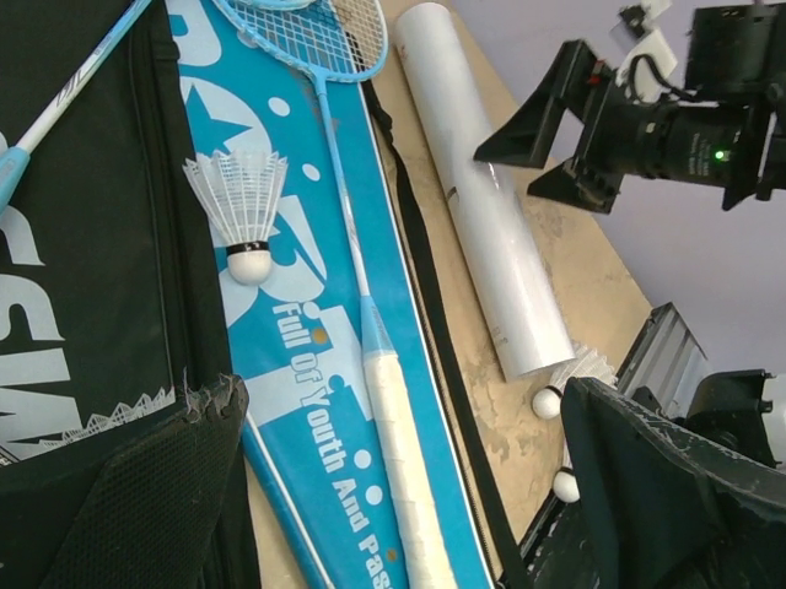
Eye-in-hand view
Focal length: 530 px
Query: As seen from the camera, a string stretched from the gripper to the white feather shuttlecock near x=237, y=178 would run in which direction, right or left?
Result: left
Query: To list the white feather shuttlecock near x=237, y=178 ahead of the white-wrapped racket handle near x=429, y=558 when naming things across the image from one edge to the other, which edge, left or right, do you begin at?
Result: left
